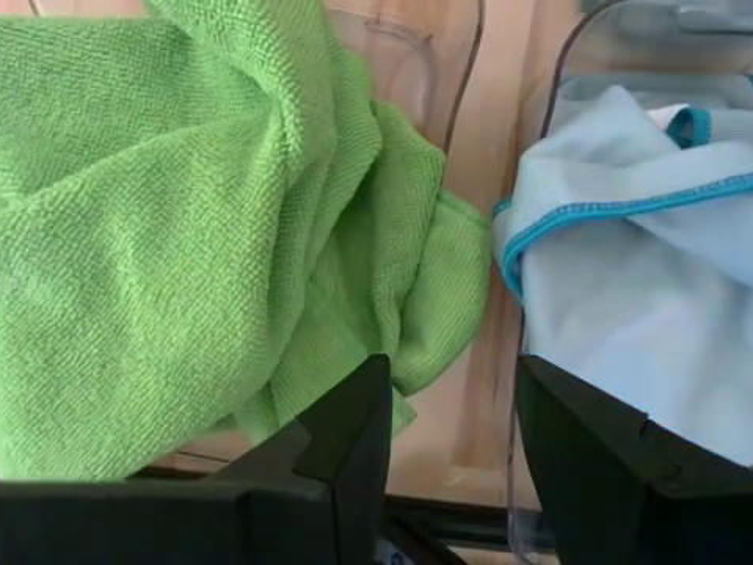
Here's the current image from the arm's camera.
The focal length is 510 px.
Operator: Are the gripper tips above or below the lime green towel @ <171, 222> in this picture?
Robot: Below.
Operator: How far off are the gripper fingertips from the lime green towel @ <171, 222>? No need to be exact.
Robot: About 10 centimeters.
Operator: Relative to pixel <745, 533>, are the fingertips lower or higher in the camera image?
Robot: Higher.
